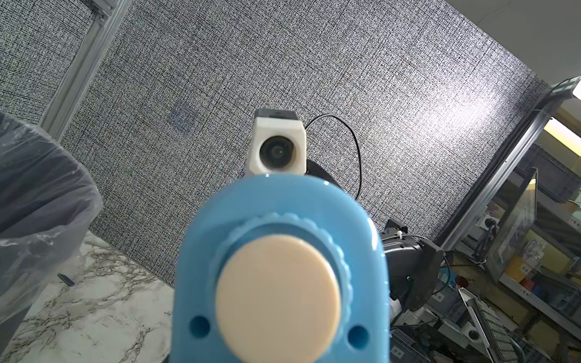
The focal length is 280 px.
Q1. closer to camera: the surface at <361, 250> or the surface at <79, 266>?
A1. The surface at <361, 250>.

Q2. Say how far the surface at <572, 347> is from the surface at <167, 343>. Roughly is fine.
A2. Roughly 242cm.

Q3. ok so the surface at <167, 343> and the surface at <572, 347>, which one is further away from the camera in this shot
A3. The surface at <572, 347>.

Q4. distance camera the surface at <46, 341>
Roughly is fine.
A4. Roughly 36cm.

Q5. So how far away from us is the surface at <77, 116> in this picture? Roughly is fine.
A5. Roughly 68cm.

Q6. please estimate depth for the surface at <367, 176>
Roughly is fine.
A6. Roughly 72cm.

Q7. how far apart the surface at <77, 116> and the surface at <367, 176>
Roughly is fine.
A7. Roughly 75cm.

